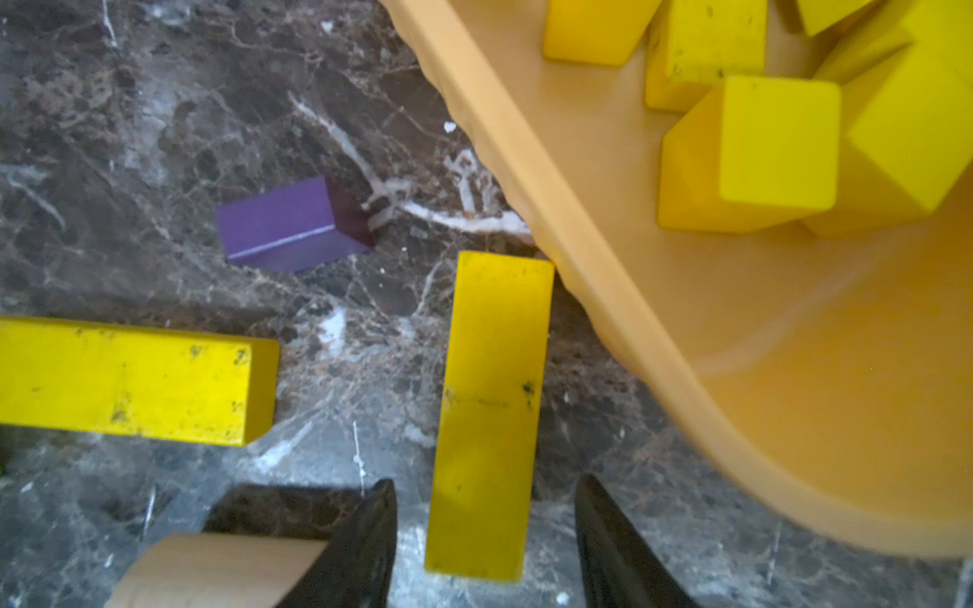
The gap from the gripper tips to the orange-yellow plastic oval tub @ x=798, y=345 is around 4.2 inches.
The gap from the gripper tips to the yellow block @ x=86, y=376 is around 4.9 inches.
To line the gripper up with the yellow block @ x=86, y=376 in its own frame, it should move 4.8 inches left and 0.9 inches up.
